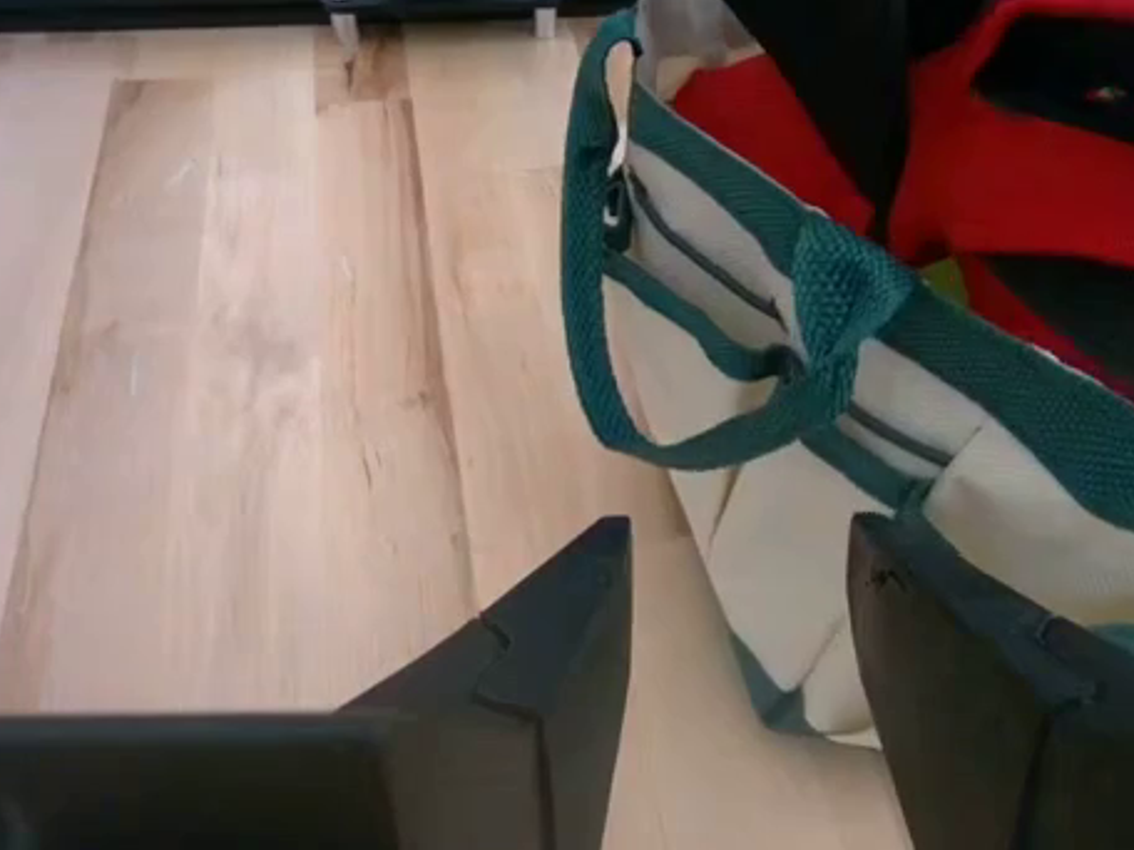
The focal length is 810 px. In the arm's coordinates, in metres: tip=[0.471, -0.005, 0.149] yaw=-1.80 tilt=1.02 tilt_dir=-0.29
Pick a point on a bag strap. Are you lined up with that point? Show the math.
Bag strap: pixel (834, 304)
Where the gripper would land if it went straight down: (650, 800)
Gap right in the image ≈ 0.020 m
Gap up in the image ≈ 0.053 m
Image right, in the arm's axes = (cos(yaw), sin(yaw)) = (cos(-1.80), sin(-1.80)) = (-0.227, -0.974)
Image up, in the arm's axes = (-sin(yaw), cos(yaw)) = (0.974, -0.227)
Move = gap right × image right + gap up × image up = 0.020 × (-0.227, -0.974) + 0.053 × (0.974, -0.227) = (0.047, -0.032) m
Target = tip + move = (0.471, -0.005) + (0.047, -0.032) = (0.518, -0.037) m
Distance to move = √(0.047² + (-0.032)²) = 0.057 m
Lined up (within 0.02 m)? 0.057 ≥ 0.02, so no
